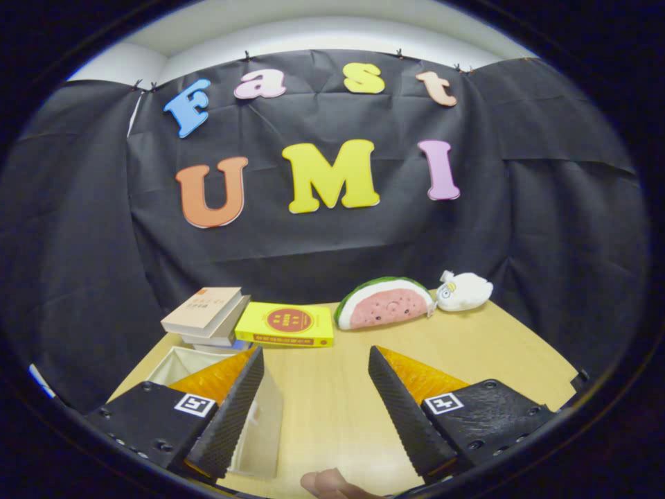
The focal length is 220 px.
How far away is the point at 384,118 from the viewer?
2.585ft

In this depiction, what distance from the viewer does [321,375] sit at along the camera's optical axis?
0.44 metres

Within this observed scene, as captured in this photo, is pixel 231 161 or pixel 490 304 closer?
pixel 490 304

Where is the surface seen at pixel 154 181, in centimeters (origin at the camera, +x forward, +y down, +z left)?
(74.6, -37.7, 83.1)

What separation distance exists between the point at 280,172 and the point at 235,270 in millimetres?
500

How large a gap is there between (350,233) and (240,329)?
570 mm

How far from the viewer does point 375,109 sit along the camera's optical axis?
0.77m

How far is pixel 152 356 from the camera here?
0.42 m

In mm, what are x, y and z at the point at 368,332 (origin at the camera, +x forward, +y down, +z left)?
(613, 279, -108)

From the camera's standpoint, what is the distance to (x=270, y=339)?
0.53m

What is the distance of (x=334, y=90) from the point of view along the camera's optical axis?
74.0 cm

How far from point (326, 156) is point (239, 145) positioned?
0.38m

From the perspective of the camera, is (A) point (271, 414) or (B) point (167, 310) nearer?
(A) point (271, 414)

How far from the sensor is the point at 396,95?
2.489 feet

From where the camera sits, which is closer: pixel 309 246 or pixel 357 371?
pixel 357 371

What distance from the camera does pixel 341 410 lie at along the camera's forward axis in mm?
325

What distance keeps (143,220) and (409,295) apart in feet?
3.75
